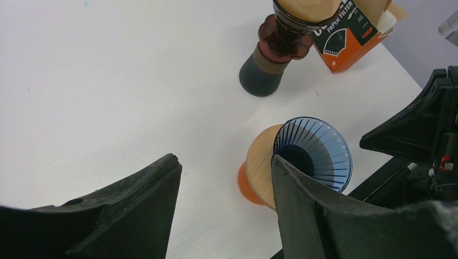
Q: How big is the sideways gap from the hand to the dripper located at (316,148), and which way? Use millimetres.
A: 111 to the right
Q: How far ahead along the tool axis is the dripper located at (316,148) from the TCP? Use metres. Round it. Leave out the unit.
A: 0.09
